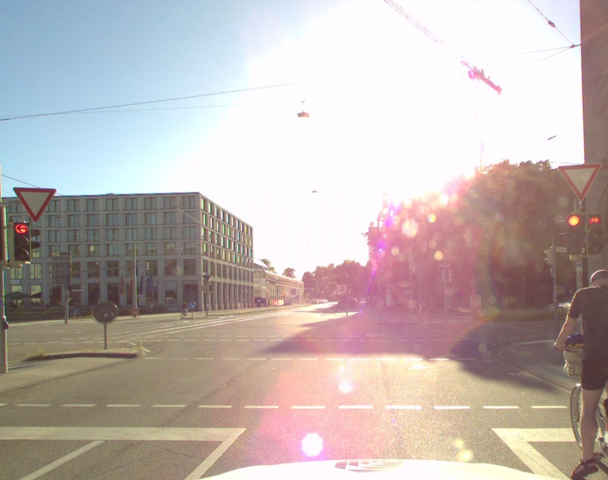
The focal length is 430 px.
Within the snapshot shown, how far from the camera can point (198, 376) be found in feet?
28.9

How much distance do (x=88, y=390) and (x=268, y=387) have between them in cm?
310

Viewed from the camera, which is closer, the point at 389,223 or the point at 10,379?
the point at 10,379

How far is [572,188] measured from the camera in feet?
26.7

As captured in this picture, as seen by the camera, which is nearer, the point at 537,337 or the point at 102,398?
the point at 102,398

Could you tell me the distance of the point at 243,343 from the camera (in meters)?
15.4

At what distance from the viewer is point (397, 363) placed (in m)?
10.0

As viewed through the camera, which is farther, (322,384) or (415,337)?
(415,337)

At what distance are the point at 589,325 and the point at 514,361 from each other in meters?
7.15

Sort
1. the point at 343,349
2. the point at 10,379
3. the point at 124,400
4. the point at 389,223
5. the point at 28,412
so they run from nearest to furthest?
the point at 28,412 < the point at 124,400 < the point at 10,379 < the point at 343,349 < the point at 389,223

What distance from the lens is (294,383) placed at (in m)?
7.83

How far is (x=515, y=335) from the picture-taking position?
1614 cm

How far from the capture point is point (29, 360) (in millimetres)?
12395

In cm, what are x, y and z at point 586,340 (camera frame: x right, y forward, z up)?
(242, 329, -84)

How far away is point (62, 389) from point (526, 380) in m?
8.48

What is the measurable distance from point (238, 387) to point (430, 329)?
46.9 feet

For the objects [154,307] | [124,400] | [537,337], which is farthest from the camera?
[154,307]

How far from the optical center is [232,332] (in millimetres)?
20920

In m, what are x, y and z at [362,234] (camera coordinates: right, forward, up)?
(7.35, 52.50, 0.64)

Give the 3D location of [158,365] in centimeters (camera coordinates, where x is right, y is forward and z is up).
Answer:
(-348, 1066, -305)

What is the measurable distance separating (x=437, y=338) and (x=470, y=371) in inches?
289

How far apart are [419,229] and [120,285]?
5801cm

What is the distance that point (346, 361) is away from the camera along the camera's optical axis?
10487mm
